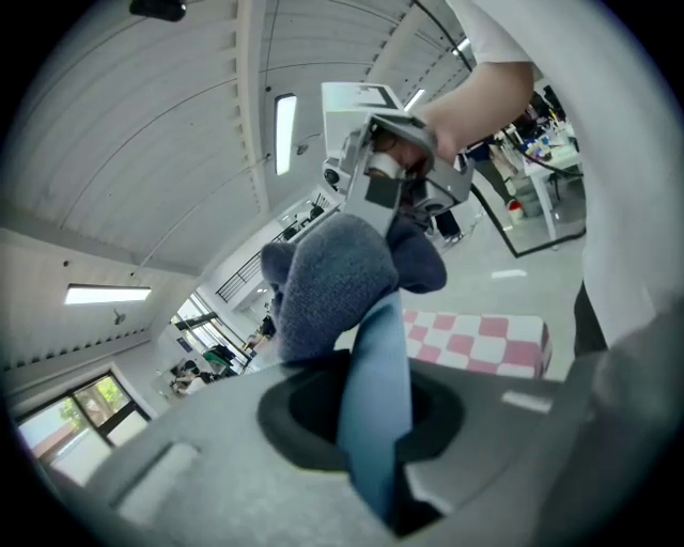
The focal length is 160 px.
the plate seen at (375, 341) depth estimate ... 7.0 centimetres
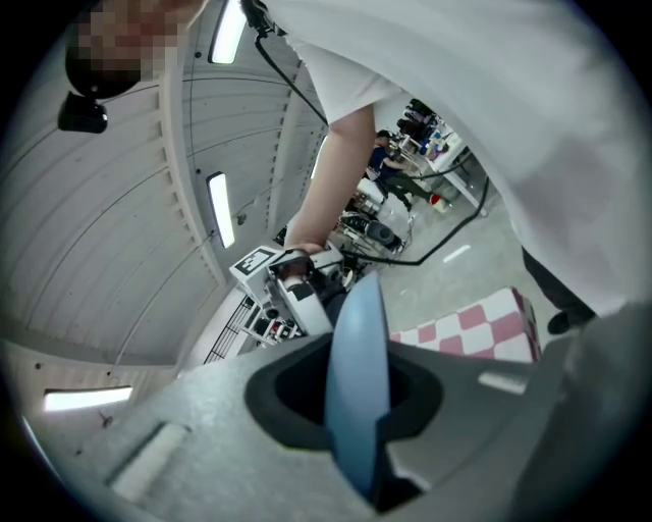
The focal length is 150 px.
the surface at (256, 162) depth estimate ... 233.6 centimetres
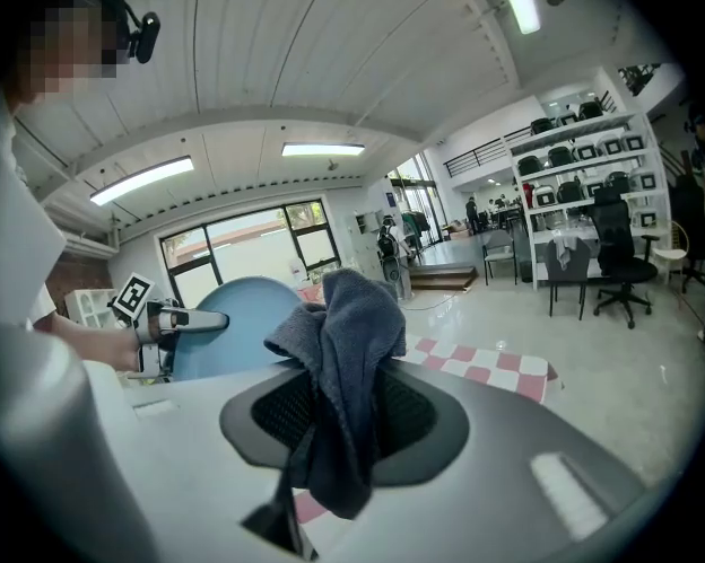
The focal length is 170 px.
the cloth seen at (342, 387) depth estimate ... 8.8 centimetres
